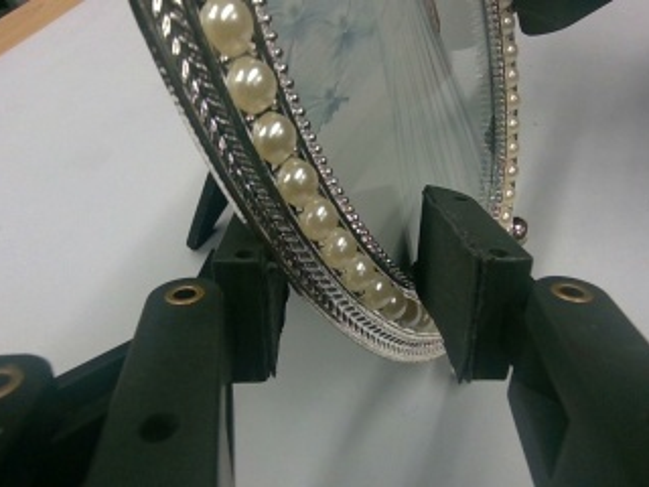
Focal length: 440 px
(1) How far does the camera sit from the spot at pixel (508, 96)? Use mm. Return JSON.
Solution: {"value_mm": 149}
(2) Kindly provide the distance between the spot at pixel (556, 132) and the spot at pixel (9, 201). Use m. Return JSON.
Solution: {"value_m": 0.266}
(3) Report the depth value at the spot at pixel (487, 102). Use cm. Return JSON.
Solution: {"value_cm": 14.6}
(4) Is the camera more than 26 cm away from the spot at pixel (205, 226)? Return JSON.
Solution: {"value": false}
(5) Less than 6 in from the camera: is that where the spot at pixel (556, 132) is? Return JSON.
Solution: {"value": false}
